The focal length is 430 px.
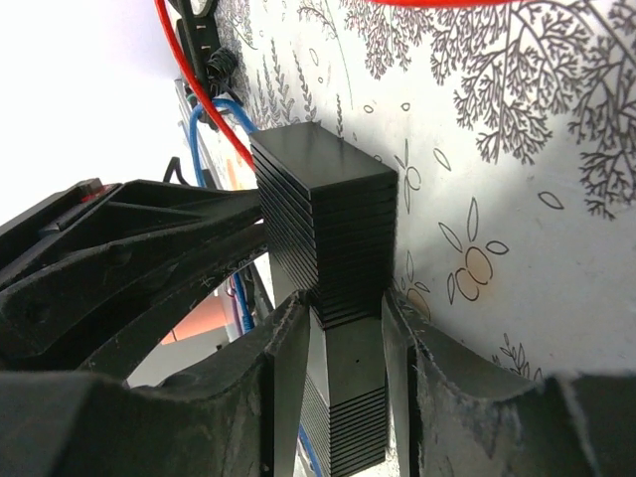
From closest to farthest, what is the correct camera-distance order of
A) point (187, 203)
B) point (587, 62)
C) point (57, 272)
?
point (587, 62), point (57, 272), point (187, 203)

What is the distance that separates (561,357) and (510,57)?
60mm

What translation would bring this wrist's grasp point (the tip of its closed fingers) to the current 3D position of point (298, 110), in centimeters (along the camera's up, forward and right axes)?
(7.7, 4.3, -1.8)

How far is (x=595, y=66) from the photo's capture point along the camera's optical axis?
6.3 centimetres

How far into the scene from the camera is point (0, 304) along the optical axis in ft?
0.45

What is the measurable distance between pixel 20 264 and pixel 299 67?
0.13 meters

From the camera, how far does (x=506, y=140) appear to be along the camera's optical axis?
0.276 ft

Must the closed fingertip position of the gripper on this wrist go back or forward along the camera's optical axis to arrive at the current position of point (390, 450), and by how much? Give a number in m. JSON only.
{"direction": "forward", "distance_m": 0.040}

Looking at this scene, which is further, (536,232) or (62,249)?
(62,249)

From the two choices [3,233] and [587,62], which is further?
[3,233]

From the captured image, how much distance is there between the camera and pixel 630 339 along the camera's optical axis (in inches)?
2.68

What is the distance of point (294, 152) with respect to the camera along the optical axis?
145 millimetres

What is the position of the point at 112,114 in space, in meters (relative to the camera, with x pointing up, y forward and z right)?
(0.188, 0.674, -0.310)

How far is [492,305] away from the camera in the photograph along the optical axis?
0.10m

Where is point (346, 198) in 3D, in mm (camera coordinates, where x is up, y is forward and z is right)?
(12, 124, 8)

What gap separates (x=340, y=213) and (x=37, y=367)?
12.0 centimetres

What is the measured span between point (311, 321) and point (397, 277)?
35mm

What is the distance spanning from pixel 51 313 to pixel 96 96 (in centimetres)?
59.6

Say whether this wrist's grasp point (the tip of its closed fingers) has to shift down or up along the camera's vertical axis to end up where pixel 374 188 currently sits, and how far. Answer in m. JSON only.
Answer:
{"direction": "up", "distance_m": 0.035}

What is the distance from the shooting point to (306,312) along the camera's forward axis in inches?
5.42

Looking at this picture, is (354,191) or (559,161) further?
(354,191)

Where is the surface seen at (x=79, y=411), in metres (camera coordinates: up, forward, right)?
(-0.013, 0.034, -0.018)

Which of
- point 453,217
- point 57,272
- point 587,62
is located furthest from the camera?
point 57,272

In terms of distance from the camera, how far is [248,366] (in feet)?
0.27

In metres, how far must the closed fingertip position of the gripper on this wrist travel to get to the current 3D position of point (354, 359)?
0.03

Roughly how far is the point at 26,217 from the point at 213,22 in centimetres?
18.6

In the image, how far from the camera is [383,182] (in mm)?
125
